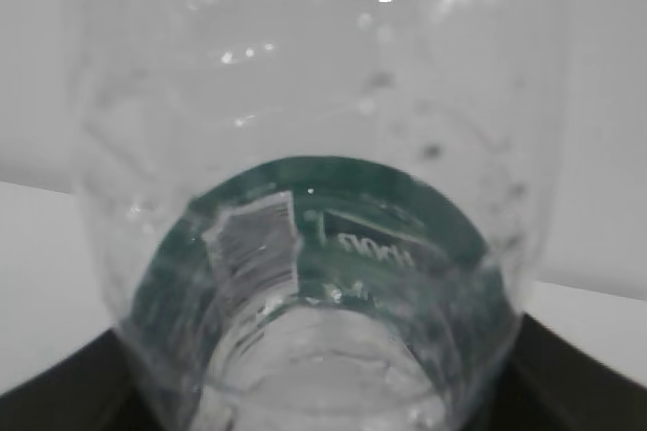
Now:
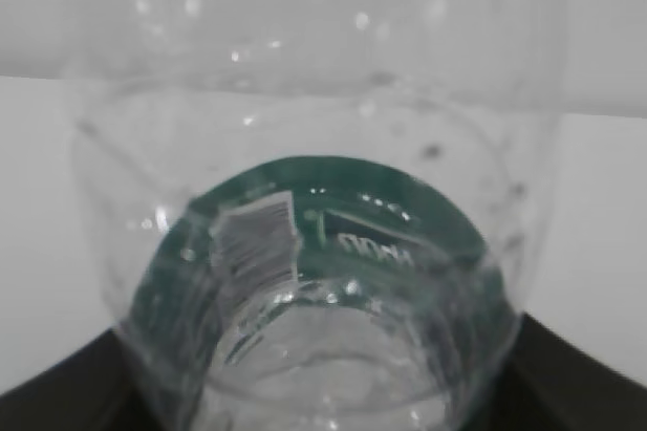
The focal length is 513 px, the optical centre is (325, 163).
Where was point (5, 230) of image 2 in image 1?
[8, 360]
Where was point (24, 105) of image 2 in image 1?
[33, 220]
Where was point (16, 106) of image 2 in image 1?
[24, 221]
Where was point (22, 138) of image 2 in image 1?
[28, 258]
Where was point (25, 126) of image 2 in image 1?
[32, 244]
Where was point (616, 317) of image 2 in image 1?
out of view
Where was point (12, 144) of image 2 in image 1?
[18, 263]
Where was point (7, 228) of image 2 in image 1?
[10, 358]
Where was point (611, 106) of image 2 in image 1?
[566, 268]
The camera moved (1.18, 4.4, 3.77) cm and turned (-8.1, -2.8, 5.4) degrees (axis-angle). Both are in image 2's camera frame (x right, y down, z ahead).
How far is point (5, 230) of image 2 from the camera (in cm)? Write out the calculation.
In image 1: (8, 360)
Lens distortion: small
Without the rotation = (8, 360) rotated by (8.1, 2.8, -5.4) degrees = (70, 302)
Parallax in y = 302 - 230 = 72 px
Pixels from centre = 302 - 163 = 139 px
Depth = (focal length * move down - pixels from centre * move ahead) / parallax = (513 * 4.4 - 139 * 3.77) / 72 = (2257.2 - 524.03) / 72 = 1733.17 / 72 = 24.1 cm
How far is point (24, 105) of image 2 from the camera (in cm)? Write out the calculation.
In image 1: (33, 220)
Lens distortion: small
Without the rotation = (33, 220) rotated by (8.1, 2.8, -5.4) degrees = (71, 172)
Parallax in y = 172 - 105 = 67 px
Pixels from centre = 172 - 163 = 9 px
Depth = (focal length * move down - pixels from centre * move ahead) / parallax = (513 * 4.4 - 9 * 3.77) / 67 = (2257.2 - 33.93) / 67 = 2223.27 / 67 = 33.2 cm
